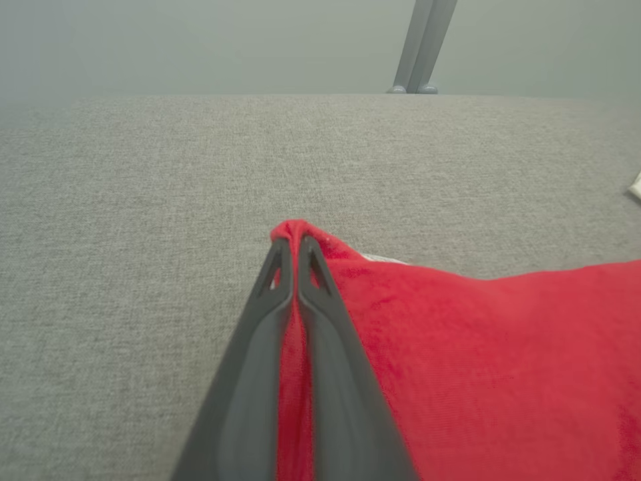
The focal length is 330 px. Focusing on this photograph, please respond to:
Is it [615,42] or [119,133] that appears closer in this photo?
[119,133]

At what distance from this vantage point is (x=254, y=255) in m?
0.149

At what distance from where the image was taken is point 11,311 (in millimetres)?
118

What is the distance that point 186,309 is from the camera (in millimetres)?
128

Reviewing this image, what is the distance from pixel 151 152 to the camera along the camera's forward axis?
0.636ft

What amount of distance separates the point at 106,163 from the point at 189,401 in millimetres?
153

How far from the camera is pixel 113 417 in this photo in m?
0.102

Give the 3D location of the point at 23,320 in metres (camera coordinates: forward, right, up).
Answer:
(0.117, -0.119, -0.033)

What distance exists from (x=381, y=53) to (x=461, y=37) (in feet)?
0.469

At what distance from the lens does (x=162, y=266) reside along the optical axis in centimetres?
13.9

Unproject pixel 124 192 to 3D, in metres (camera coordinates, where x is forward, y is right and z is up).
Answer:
(0.167, -0.108, 0.027)

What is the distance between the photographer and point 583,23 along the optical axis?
22.73 inches

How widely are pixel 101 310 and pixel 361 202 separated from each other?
13.4 centimetres

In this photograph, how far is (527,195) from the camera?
198 millimetres

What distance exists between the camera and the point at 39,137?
7.85 inches

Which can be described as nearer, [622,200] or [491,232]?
[491,232]

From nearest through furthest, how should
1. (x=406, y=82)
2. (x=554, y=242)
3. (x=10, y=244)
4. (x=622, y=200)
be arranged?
(x=10, y=244), (x=554, y=242), (x=622, y=200), (x=406, y=82)

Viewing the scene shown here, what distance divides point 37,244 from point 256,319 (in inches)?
5.47

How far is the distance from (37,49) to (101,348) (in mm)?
563

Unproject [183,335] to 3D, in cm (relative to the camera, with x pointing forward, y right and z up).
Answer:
(12.1, -5.2, -3.6)

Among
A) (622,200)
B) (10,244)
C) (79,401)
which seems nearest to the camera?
(79,401)

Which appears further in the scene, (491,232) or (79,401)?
(491,232)

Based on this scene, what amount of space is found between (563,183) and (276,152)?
17.9 centimetres
